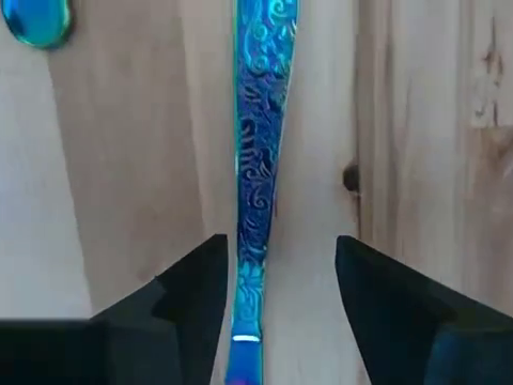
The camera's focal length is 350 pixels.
tool tip to the patterned handle, distance please
Report lengths in centimeters. A rough figure will do. Use a full sentence.

The patterned handle lies roughly 7 centimetres from the fingertips.

